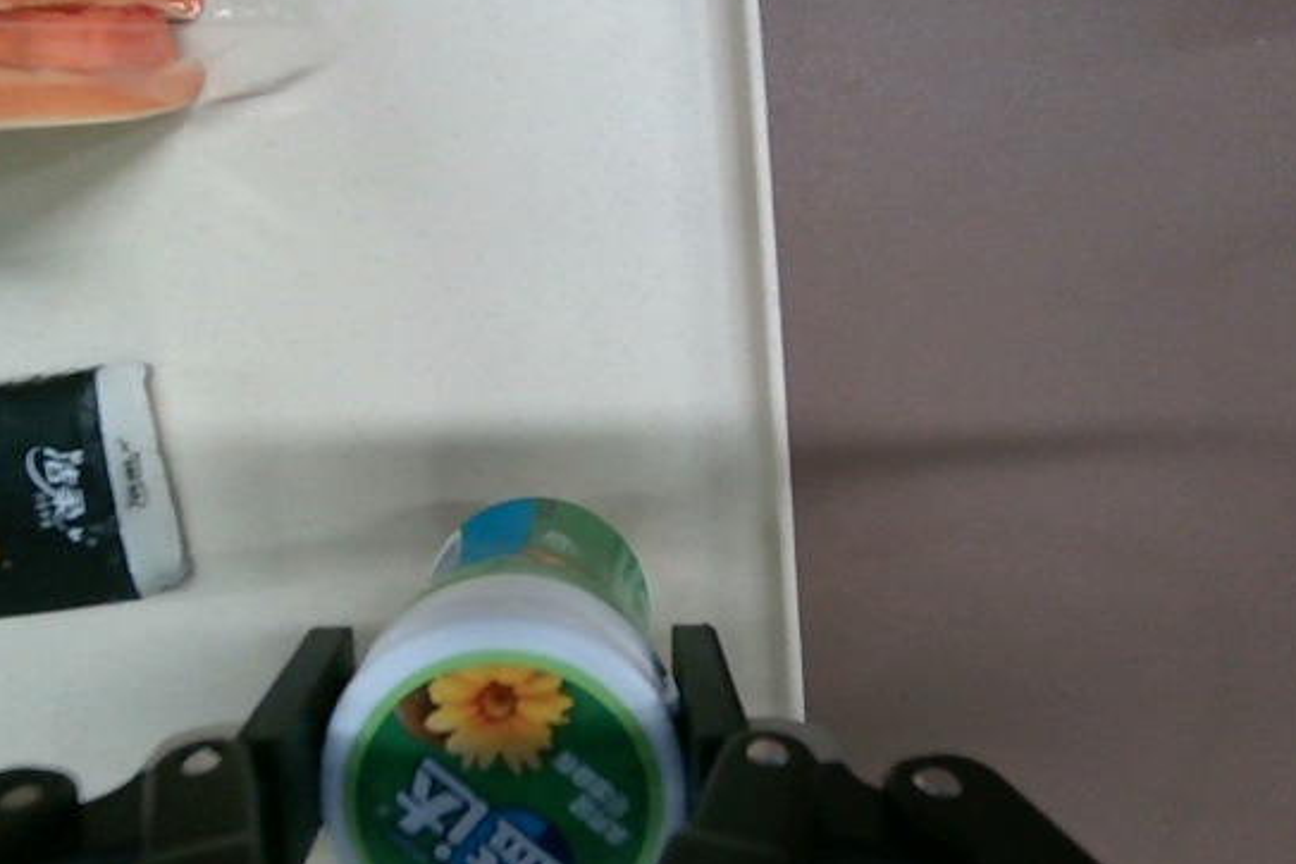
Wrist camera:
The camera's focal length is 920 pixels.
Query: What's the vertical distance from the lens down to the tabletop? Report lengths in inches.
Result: 8.7
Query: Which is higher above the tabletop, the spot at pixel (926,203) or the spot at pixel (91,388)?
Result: spot at pixel (91,388)
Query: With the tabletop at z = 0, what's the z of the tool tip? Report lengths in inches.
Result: 2.9
